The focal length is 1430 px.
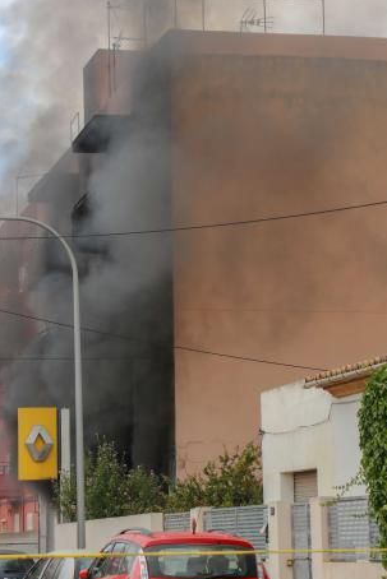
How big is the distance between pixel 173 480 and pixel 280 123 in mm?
9337

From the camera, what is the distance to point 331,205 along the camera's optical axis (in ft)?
120

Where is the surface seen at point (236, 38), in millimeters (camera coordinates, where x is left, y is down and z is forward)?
(-1105, -6402, 36785)

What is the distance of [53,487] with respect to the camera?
37059 mm

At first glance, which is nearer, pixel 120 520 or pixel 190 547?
pixel 190 547

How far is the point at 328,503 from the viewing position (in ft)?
58.4

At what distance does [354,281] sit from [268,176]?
3.43 metres

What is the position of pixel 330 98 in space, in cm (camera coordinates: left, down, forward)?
(-344, -481, 3635)

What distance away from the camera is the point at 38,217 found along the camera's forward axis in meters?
44.5

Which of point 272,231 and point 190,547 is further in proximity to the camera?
point 272,231

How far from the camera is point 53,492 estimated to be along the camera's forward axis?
37865 millimetres

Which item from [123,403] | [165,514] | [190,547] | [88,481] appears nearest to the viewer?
[190,547]

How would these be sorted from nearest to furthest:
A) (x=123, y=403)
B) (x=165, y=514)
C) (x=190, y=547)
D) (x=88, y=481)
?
(x=190, y=547) < (x=165, y=514) < (x=88, y=481) < (x=123, y=403)

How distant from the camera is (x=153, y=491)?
31.7 m

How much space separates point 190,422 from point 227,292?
3.40 metres

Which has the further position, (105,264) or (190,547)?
(105,264)

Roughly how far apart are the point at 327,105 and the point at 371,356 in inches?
253

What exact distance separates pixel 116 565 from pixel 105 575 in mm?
311

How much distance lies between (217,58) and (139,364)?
27.4 feet

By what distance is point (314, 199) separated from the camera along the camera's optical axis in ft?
120

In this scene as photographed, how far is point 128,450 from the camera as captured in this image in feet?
128

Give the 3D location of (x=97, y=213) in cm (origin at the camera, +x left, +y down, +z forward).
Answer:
(258, -205, 3859)

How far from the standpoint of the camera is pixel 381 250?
36.8 metres
